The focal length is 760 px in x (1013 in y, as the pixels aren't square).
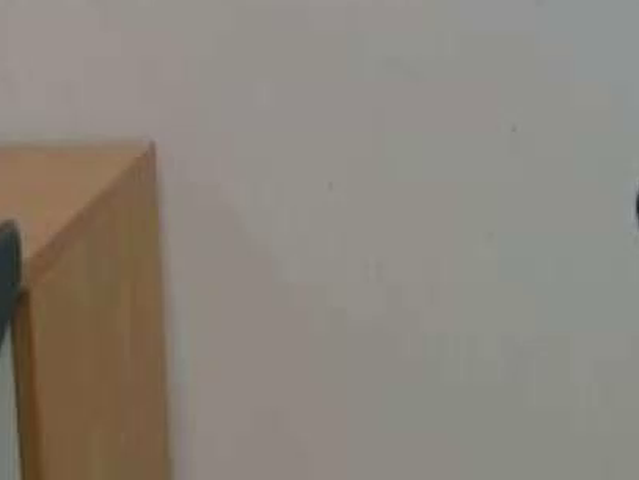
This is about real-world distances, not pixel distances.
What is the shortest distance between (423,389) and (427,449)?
0.051 metres

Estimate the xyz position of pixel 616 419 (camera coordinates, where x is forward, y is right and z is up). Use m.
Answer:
(0.812, 0.300, -0.134)

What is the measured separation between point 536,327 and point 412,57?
0.241 m

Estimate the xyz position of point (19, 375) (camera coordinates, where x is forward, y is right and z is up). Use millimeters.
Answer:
(443, -175, -59)

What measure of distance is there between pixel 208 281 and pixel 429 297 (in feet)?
0.734

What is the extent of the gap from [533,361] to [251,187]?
0.313 meters

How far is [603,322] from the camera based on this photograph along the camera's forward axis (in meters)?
0.788

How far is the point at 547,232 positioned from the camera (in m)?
0.769

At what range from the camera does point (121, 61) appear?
73.6cm

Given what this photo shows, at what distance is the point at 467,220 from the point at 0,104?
474 millimetres

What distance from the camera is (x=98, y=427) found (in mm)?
556

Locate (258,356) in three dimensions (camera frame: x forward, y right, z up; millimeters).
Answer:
(802, -64, -88)

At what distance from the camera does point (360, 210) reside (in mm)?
766

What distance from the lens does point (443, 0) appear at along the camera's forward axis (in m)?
0.720

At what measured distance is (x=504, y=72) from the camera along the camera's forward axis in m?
0.734

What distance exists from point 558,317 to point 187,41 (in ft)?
1.382

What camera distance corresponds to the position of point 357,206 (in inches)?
30.13

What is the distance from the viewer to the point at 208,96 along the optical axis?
743mm
